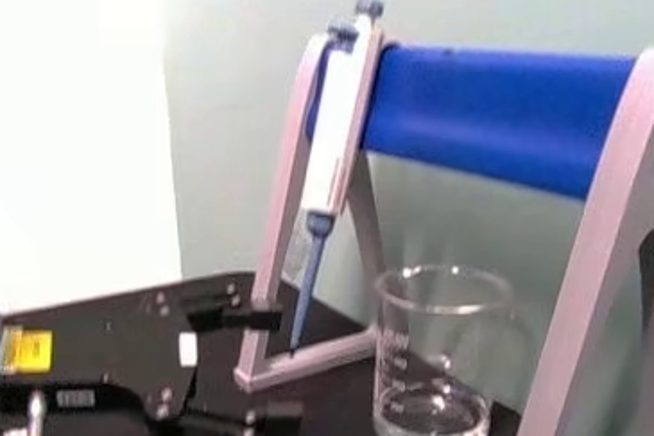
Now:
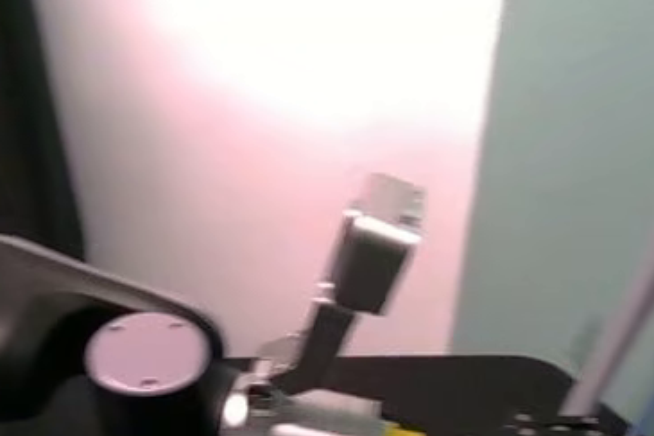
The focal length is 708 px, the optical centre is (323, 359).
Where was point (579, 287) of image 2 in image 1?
hidden
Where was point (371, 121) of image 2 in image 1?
[40, 53]
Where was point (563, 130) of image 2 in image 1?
[228, 36]
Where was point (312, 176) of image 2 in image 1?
out of view
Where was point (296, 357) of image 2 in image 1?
out of view
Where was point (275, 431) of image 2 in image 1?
out of view
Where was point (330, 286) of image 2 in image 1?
out of view
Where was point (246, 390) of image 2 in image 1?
out of view
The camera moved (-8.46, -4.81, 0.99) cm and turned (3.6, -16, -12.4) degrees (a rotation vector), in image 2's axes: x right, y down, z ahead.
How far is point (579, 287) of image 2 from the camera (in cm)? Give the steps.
In image 1: hidden, so can't triangulate
Estimated depth ≈ 81.7 cm
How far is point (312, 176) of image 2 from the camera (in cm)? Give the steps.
In image 1: out of view, so can't triangulate
Estimated depth ≈ 102.0 cm
